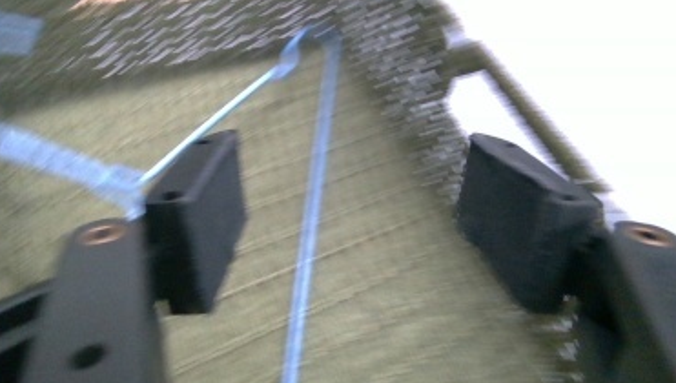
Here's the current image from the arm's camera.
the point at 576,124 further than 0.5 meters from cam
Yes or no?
No.

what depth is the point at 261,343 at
About 20.7 centimeters.

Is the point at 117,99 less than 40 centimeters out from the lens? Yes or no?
Yes.

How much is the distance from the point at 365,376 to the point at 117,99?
About 23.8 centimeters.

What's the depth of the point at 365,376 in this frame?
About 20.8 centimeters.

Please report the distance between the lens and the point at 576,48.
About 39.9 centimeters.

